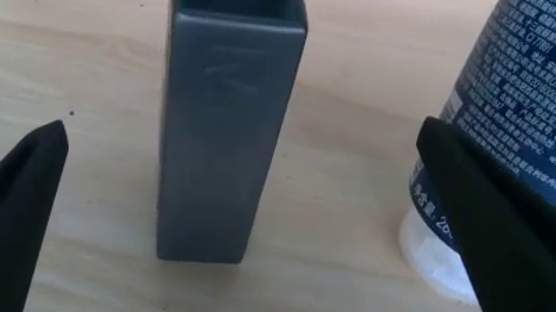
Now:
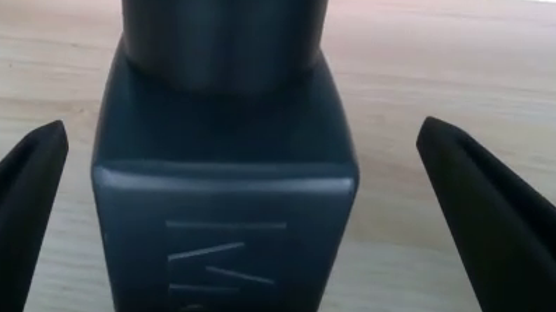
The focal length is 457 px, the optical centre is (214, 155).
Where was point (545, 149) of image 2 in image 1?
hidden
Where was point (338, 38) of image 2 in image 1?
[315, 2]
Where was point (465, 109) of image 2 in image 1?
[411, 65]
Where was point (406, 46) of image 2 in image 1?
[371, 14]
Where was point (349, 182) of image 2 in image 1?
[307, 32]
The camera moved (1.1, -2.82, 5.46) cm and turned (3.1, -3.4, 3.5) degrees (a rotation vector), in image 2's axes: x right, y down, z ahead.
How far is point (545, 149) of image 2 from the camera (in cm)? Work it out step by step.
In image 1: hidden, so can't triangulate
Depth by eye ≈ 22.5 cm
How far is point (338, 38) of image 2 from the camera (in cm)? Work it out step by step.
In image 1: (315, 2)
Lens distortion: small
Without the rotation = (315, 2) rotated by (-3.1, 3.4, -3.5) degrees = (333, 20)
Parallax in y = 20 - 38 = -18 px
Pixels from centre = 20 - 155 = -135 px
Depth = (focal length × move down - pixels from centre × move ahead) / parallax = (457 × (-2.82) - (-135) × 5.46) / (-18) = (-1288.74 - (-737.1)) / (-18) = -551.64 / (-18) = 30.6 cm
